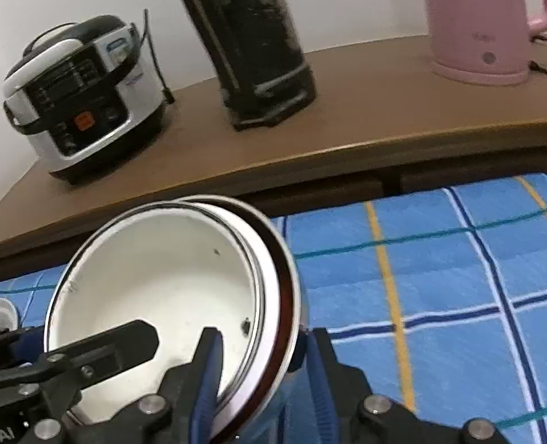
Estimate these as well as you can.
how far apart the spot at pixel (x=28, y=114) and the spot at pixel (x=168, y=196)
In millimeters, please. A rough figure will do. Number only.
236
distance the spot at pixel (x=539, y=354) and the spot at pixel (x=88, y=189)
In millimeters, please. A rough figure will do. Number only.
502
I'm trying to tell which is farther from the camera, the spot at pixel (x=334, y=312) or the spot at pixel (x=28, y=114).
spot at pixel (x=28, y=114)
depth from camera for the spot at pixel (x=271, y=302)
In millimeters, please. A rough figure will do. Number only.
119
Can you see whether the spot at pixel (x=88, y=189) or the spot at pixel (x=539, y=354) is farther from the camera?
spot at pixel (x=88, y=189)
please estimate depth for the spot at pixel (x=168, y=196)
In millimeters, please. A rough figure will do. Number only.
350
